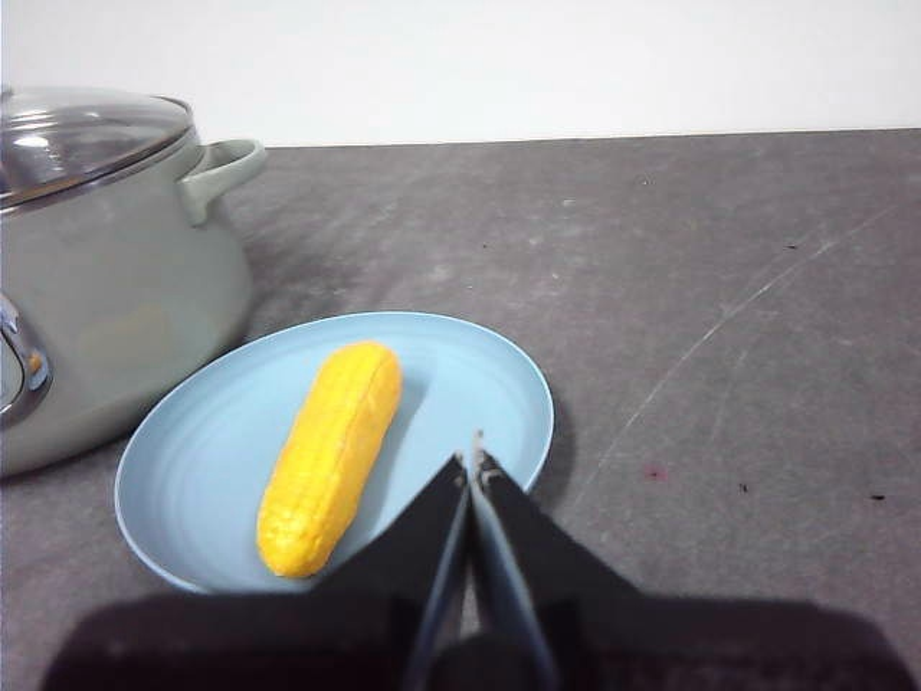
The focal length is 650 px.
Please work out how wide the corn is.
=> ~0.04 meters.
If I'm looking through this camera, how far away is the corn?
=> ~0.25 meters.
The corn @ (311, 497) is how far from the plate @ (199, 457)?
=> ~0.10 meters.
